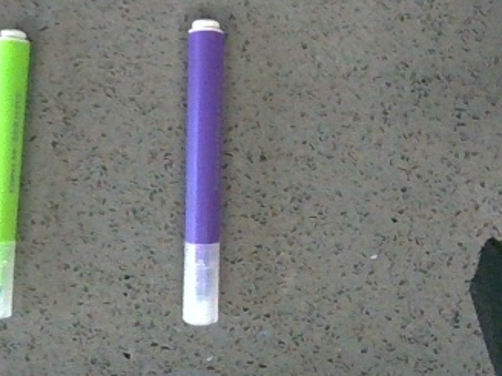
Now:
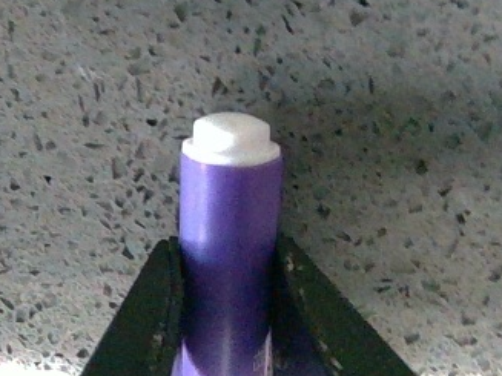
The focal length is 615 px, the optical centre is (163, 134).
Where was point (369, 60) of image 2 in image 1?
[287, 9]
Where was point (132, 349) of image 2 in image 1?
on the gripper
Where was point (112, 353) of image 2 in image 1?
on the gripper
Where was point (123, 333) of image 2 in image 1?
on the gripper
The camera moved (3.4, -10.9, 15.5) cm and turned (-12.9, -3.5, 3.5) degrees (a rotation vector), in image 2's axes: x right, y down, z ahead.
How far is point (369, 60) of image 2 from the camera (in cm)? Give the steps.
Match in image 1: (287, 9)
Lens distortion: small
Corrected for the turn = (287, 9) rotated by (12.9, 3.5, -3.5) degrees = (325, -157)
Disparity in y = -157 - 60 = -217 px
Pixels from centre = -157 - 134 = -291 px
Depth = (focal length · move down - pixels from centre · move ahead) / disparity = (615 · (-10.9) - (-291) · 15.5) / (-217) = (-6703.5 - (-4510.5)) / (-217) = -2193 / (-217) = 10.1 cm
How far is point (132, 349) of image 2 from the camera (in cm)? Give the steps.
Match in image 1: it moves with the camera, so can't triangulate
Estimated depth ≈ 7.2 cm
